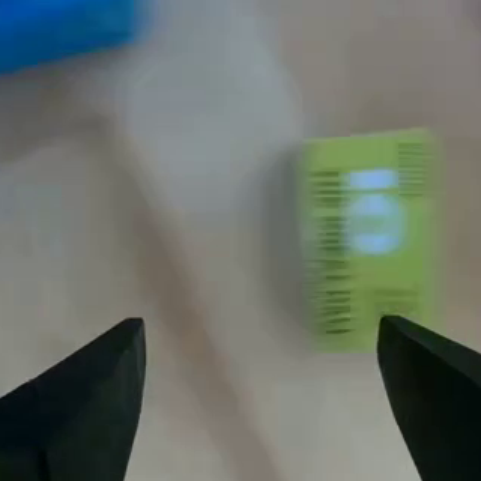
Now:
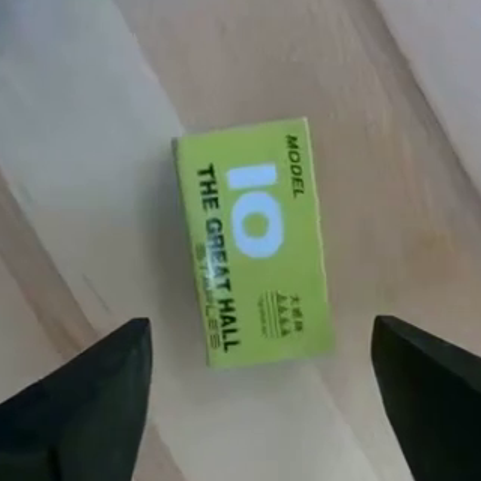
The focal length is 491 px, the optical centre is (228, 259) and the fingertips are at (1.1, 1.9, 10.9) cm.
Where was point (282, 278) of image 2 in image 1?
[393, 275]
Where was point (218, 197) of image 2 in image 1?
[339, 197]
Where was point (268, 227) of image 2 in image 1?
[383, 227]
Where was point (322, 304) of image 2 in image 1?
[430, 301]
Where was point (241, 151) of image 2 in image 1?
[364, 156]
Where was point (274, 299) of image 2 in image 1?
[386, 293]
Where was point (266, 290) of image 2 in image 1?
[380, 284]
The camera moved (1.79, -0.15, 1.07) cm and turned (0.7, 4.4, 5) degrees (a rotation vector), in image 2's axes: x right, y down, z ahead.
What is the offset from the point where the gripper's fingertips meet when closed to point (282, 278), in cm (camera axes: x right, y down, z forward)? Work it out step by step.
Match in image 1: (393, 275)
Lens distortion: small
Corrected for the turn = (393, 275) rotated by (-0.7, -4.4, -5) degrees = (353, 268)
Shift in x = 353 − 282 = 71 px
Pixels from centre = 353 − 228 = 125 px
Depth = (focal length × move right − pixels from centre × move ahead) ÷ shift = (491 × 1.79 − 125 × 1.07) ÷ 71 = (878.89 − 133.75) ÷ 71 = 745.14 ÷ 71 = 10.5 cm
Right of the camera = (x − centre x) × depth ÷ focal length = (282 − 228) × 10.5 ÷ 491 = 1.2 cm
Down from the camera = (y − centre y) × depth ÷ focal length = (278 − 259) × 10.5 ÷ 491 = 0.4 cm
Offset = (right, down, depth) − fingertips = (1.2, 0.4, 10.5) − (1.1, 1.9, 10.9) = (0.1, -1.5, -0.4) cm
Would closing now pinch that exact spot? maybe
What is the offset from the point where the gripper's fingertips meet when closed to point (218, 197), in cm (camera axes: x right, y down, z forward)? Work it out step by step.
Match in image 1: (339, 197)
Lens distortion: small
Corrected for the turn = (339, 197) rotated by (-0.7, -4.4, -5) degrees = (294, 196)
Shift in x = 294 − 218 = 76 px
Pixels from centre = 294 − 228 = 66 px
Depth = (focal length × move right − pixels from centre × move ahead) ÷ shift = (491 × 1.79 − 66 × 1.07) ÷ 76 = (878.89 − 70.62) ÷ 76 = 808.27 ÷ 76 = 10.6 cm
Right of the camera = (x − centre x) × depth ÷ focal length = (218 − 228) × 10.6 ÷ 491 = -0.2 cm
Down from the camera = (y − centre y) × depth ÷ focal length = (197 − 259) × 10.6 ÷ 491 = -1.3 cm
Offset = (right, down, depth) − fingertips = (-0.2, -1.3, 10.6) − (1.1, 1.9, 10.9) = (-1.3, -3.2, -0.3) cm
Would closing now pinch that exact spot? no
